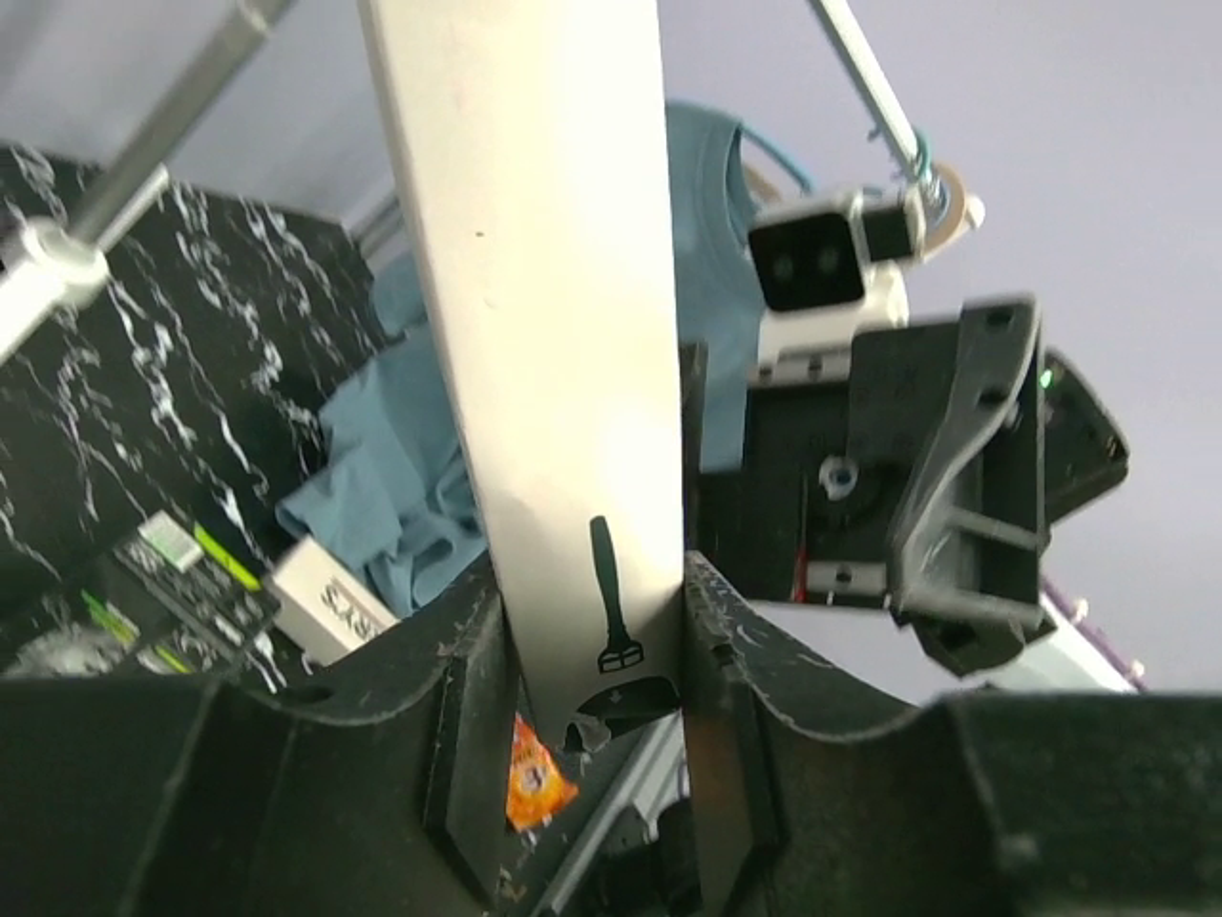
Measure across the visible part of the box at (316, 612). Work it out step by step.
True span ≈ 5.9 cm
Edges: (292, 637), (351, 578)
Span in pixels = √((351 - 292)² + (637 - 578)²) = 83 px
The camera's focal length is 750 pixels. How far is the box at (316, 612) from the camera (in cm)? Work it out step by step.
Distance = focal length · true span / span in pixels = 750 · 5.9 / 83 = 53.3 cm
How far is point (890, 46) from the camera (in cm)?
75.9
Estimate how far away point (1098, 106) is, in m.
0.71
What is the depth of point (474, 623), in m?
0.10
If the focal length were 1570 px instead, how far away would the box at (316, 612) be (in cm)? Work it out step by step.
Distance = focal length · true span / span in pixels = 1570 · 5.9 / 83 = 111.6 cm
